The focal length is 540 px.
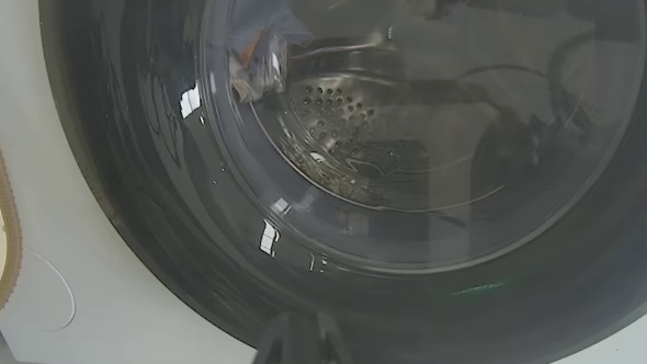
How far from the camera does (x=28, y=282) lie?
19.58 inches

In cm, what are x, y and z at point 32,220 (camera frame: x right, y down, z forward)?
(-25.1, 3.4, 46.1)

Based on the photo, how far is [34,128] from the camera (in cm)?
42.2

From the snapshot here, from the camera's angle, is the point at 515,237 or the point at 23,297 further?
the point at 23,297

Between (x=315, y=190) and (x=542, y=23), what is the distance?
0.611 ft

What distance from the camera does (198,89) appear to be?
0.377 m

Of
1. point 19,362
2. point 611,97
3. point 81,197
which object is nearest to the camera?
point 611,97

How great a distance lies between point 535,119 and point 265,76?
0.599ft

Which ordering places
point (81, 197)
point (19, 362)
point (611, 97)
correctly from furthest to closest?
point (19, 362)
point (81, 197)
point (611, 97)

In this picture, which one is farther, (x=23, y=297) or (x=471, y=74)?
(x=23, y=297)

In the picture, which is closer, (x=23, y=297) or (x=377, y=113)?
(x=377, y=113)

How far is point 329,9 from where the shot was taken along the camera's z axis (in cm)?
35.8

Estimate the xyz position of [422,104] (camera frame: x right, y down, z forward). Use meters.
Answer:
(0.068, -0.052, 0.370)

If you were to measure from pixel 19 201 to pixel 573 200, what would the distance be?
43.7 cm

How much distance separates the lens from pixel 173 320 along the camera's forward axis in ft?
1.602

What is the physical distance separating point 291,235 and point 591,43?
23.6 cm

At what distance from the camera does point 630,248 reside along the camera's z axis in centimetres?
35.2

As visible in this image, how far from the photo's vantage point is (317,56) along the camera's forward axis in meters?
0.370

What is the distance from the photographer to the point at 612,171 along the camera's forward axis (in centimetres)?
34.8

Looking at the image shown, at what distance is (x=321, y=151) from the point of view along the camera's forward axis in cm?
39.5

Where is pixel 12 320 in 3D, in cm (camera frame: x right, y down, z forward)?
(-31.3, 14.0, 52.6)

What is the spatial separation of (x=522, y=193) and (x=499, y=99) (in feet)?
0.223

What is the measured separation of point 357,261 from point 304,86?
5.42 inches
